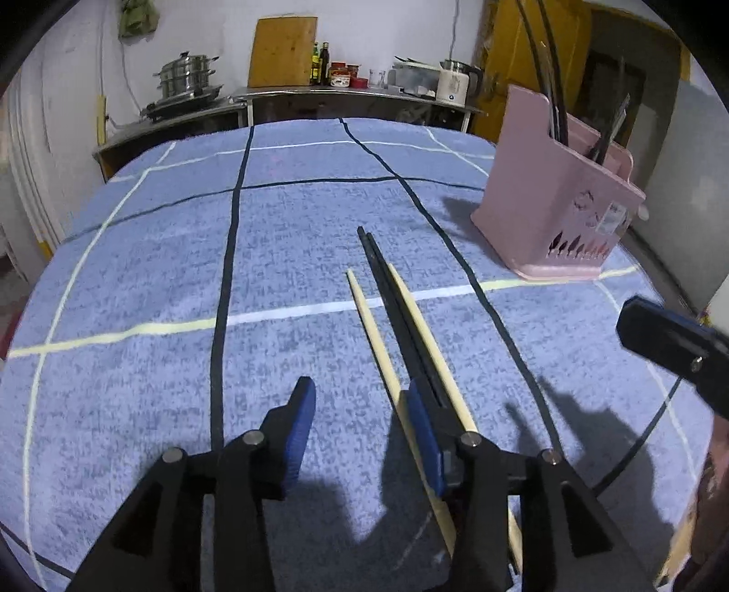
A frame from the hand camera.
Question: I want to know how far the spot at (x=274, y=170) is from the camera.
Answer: around 27.0 centimetres

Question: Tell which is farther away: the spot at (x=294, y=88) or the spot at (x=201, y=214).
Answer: the spot at (x=294, y=88)

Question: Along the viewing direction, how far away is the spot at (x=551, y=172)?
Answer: around 13.9 centimetres

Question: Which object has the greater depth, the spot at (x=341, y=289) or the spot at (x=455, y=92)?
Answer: the spot at (x=455, y=92)

